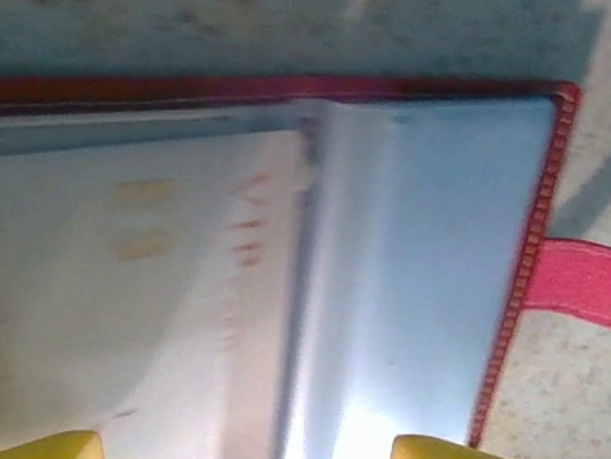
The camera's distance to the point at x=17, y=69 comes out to 7.8 cm.
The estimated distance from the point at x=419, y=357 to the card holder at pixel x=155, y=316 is 6.8 cm.
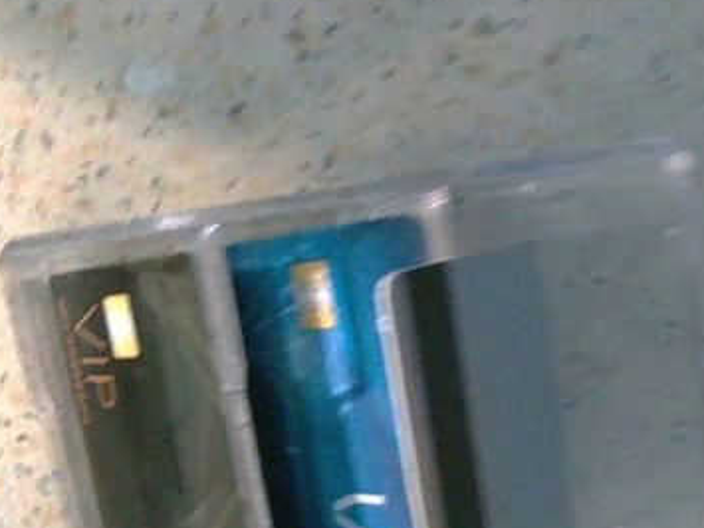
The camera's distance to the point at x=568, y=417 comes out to 16.5 cm.
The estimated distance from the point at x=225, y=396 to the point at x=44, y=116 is 8.1 cm.
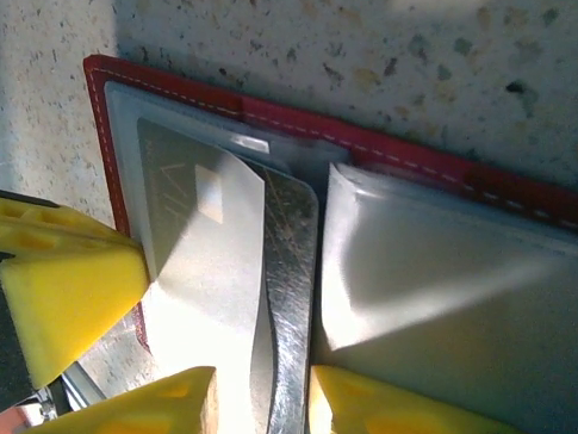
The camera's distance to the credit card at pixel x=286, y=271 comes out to 8.7 cm.
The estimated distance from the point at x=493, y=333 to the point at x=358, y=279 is 2.1 cm.
